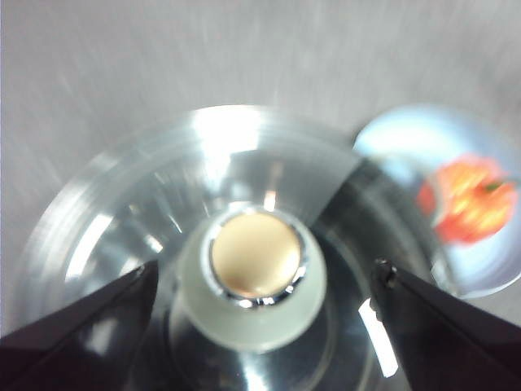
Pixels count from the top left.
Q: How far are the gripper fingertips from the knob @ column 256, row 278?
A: 2.2 centimeters
